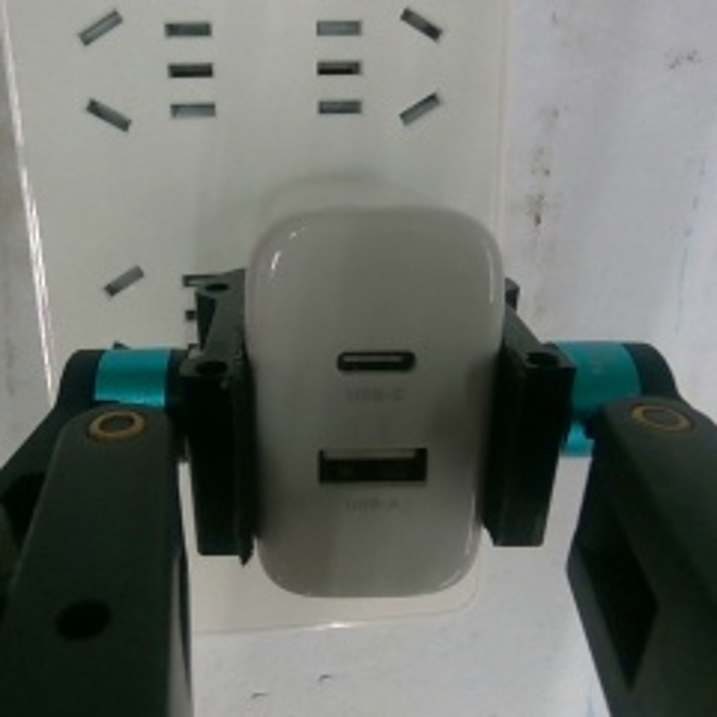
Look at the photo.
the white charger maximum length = 58 mm
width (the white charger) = 32 mm
